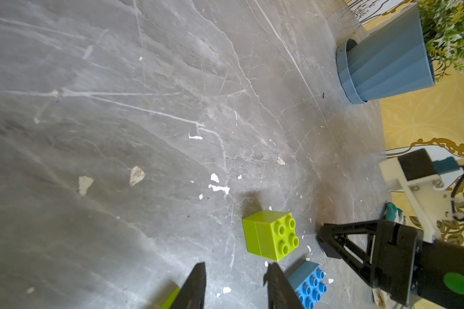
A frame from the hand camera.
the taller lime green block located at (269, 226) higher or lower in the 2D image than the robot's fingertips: Higher.
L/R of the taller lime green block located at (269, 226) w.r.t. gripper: Right.
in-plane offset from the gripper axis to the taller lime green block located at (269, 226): 3.1 centimeters to the right and 2.9 centimeters down.
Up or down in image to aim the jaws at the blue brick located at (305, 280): Down.
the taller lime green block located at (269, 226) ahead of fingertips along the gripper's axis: 6.1 centimeters.
